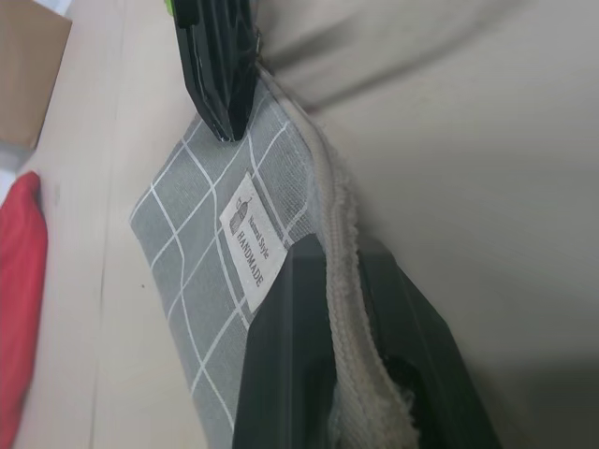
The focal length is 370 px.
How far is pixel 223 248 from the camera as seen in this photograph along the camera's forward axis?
0.143m

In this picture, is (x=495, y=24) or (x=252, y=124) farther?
(x=252, y=124)

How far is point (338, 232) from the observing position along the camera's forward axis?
0.251 feet

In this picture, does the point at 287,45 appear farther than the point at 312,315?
Yes

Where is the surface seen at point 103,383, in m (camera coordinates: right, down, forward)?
(-0.128, 0.104, 0.240)

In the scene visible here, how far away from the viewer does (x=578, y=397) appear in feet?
0.249

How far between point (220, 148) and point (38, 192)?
441 millimetres

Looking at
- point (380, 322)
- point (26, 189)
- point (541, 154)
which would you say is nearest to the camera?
point (380, 322)

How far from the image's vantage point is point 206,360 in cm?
13.4

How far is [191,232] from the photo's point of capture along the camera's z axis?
0.557 feet

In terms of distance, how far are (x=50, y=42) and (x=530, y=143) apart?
705mm

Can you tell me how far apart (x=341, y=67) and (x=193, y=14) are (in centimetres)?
6.2

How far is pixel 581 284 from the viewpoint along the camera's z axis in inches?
3.19

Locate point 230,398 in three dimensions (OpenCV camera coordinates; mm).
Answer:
(-23, 58, 123)

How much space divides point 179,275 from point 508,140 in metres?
0.139

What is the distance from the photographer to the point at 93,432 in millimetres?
236

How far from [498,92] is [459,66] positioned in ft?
0.053

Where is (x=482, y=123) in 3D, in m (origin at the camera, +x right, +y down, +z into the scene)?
(0.052, -0.029, 0.105)

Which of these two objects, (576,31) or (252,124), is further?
(252,124)

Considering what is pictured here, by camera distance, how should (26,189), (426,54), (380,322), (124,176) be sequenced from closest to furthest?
(380,322)
(426,54)
(124,176)
(26,189)

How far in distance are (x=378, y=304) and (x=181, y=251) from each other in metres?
0.129

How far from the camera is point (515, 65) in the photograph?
0.337 feet

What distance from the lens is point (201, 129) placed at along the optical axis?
7.21 inches
